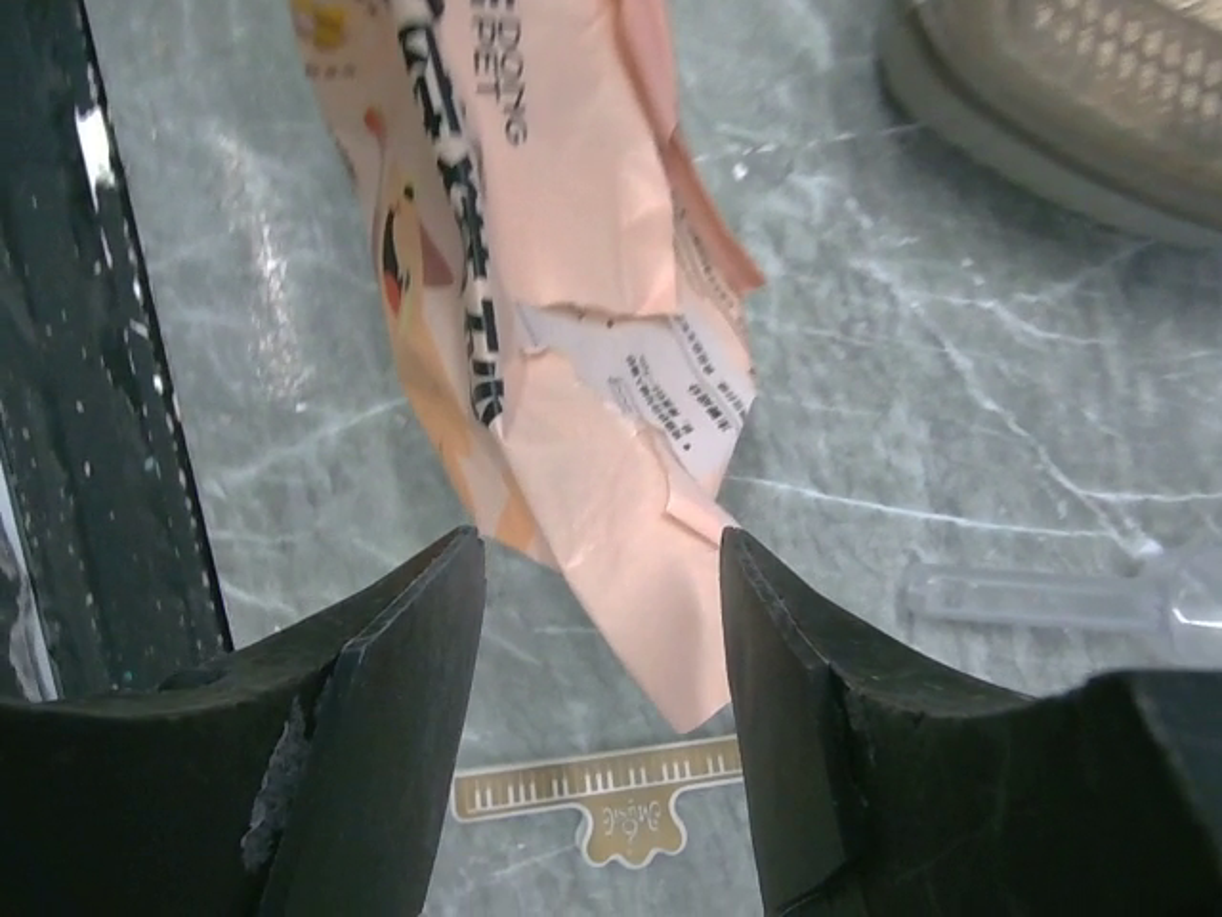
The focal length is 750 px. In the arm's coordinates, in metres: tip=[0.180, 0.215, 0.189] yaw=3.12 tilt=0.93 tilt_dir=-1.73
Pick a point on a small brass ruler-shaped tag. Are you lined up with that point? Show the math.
Small brass ruler-shaped tag: pixel (611, 791)
Spot straight below the gripper: (583, 539)
Error right in the image ≈ 0.032 m
Error up in the image ≈ -0.123 m
Image right, in the arm's axes = (cos(yaw), sin(yaw)) = (cos(3.12), sin(3.12)) = (-1.000, 0.022)
Image up, in the arm's axes = (-sin(yaw), cos(yaw)) = (-0.022, -1.000)
Move = error right × image right + error up × image up = 0.032 × (-1.000, 0.022) + (-0.123) × (-0.022, -1.000) = (-0.029, 0.124) m
New position = tip + move = (0.180, 0.215) + (-0.029, 0.124) = (0.151, 0.339) m
Length of the move = √((-0.029)² + 0.124²) = 0.127 m
Lined up (within 0.02 m)? 0.127 ≥ 0.02, so no
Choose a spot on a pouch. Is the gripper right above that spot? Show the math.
Pouch: pixel (571, 287)
Spot straight below the gripper: (583, 539)
Error right in the image ≈ 0.002 m
Error up in the image ≈ 0.070 m
Image right, in the arm's axes = (cos(yaw), sin(yaw)) = (cos(3.12), sin(3.12)) = (-1.000, 0.022)
Image up, in the arm's axes = (-sin(yaw), cos(yaw)) = (-0.022, -1.000)
Move = error right × image right + error up × image up = 0.002 × (-1.000, 0.022) + 0.070 × (-0.022, -1.000) = (-0.004, -0.070) m
New position = tip + move = (0.180, 0.215) + (-0.004, -0.070) = (0.176, 0.145) m
Length of the move = √((-0.004)² + (-0.070)²) = 0.070 m
Lined up (within 0.02 m)? 0.070 ≥ 0.02, so no
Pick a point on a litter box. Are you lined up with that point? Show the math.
Litter box: pixel (1070, 117)
Spot straight below the gripper: (583, 539)
Error right in the image ≈ 0.204 m
Error up in the image ≈ 0.157 m
Image right, in the arm's axes = (cos(yaw), sin(yaw)) = (cos(3.12), sin(3.12)) = (-1.000, 0.022)
Image up, in the arm's axes = (-sin(yaw), cos(yaw)) = (-0.022, -1.000)
Move = error right × image right + error up × image up = 0.204 × (-1.000, 0.022) + 0.157 × (-0.022, -1.000) = (-0.207, -0.153) m
New position = tip + move = (0.180, 0.215) + (-0.207, -0.153) = (-0.027, 0.062) m
Length of the move = √((-0.207)² + (-0.153)²) = 0.257 m
Lined up (within 0.02 m)? 0.257 ≥ 0.02, so no
